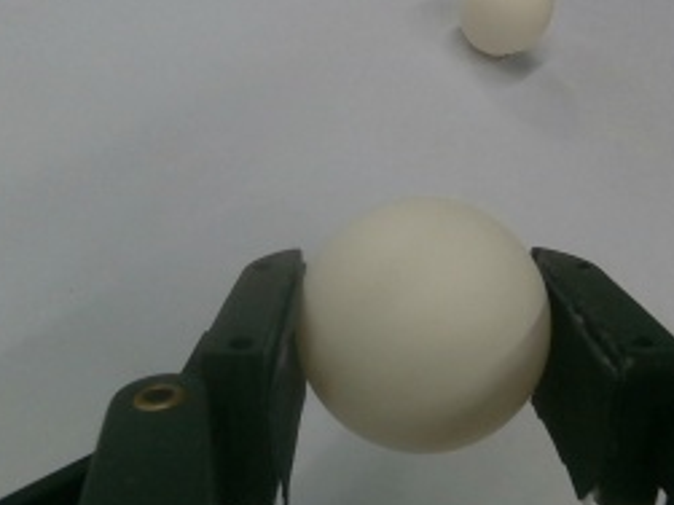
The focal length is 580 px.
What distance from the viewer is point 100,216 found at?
0.19m

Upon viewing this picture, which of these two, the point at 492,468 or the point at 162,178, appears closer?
the point at 492,468

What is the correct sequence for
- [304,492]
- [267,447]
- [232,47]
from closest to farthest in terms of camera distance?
1. [267,447]
2. [304,492]
3. [232,47]

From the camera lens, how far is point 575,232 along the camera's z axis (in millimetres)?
215

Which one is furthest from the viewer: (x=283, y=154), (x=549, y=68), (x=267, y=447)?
(x=549, y=68)

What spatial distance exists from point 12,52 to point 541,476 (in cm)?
23.0

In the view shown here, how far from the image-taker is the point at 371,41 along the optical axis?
254 millimetres

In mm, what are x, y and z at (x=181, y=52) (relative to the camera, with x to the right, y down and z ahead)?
(-61, -78, 231)

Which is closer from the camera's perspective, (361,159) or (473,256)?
(473,256)

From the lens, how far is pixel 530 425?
0.565 feet

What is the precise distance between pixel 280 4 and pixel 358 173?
0.10m

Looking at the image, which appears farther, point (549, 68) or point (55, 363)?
point (549, 68)

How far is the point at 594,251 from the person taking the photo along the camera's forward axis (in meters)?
0.21

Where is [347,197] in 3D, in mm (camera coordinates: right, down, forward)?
(4, -19, 207)

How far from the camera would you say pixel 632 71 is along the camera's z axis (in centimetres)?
27.4

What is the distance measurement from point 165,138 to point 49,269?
0.06 meters

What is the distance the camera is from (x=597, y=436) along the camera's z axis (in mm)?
64

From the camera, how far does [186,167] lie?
7.97 inches

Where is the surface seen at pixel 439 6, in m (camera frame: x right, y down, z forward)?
(0.049, -0.116, 0.275)

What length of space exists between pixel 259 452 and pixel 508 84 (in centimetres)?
22.4

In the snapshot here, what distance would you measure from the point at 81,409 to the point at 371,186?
0.385 feet

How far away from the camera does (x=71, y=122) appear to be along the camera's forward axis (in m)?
0.20

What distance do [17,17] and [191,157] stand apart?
0.09 m
